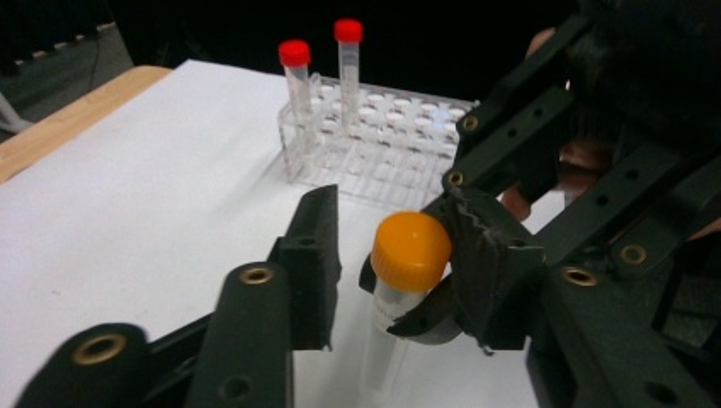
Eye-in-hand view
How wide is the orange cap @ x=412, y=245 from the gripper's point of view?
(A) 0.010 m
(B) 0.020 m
B
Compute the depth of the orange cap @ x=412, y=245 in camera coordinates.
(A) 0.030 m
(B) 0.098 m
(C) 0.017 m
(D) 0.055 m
B
